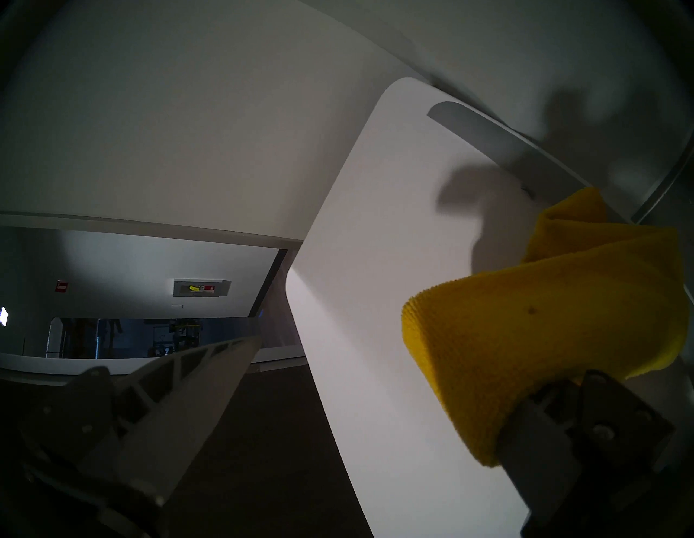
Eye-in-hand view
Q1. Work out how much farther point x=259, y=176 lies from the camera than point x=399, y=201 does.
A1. The gap is 153 mm.

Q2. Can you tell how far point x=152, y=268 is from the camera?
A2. Point x=152, y=268 sits about 2419 mm away.

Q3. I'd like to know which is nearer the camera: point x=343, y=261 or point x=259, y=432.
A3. Point x=343, y=261 sits closer.

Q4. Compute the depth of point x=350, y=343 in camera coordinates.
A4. Estimated at 402 mm.

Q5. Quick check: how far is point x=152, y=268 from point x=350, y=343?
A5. They're about 2794 mm apart.

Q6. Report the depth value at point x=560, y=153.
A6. About 207 mm.

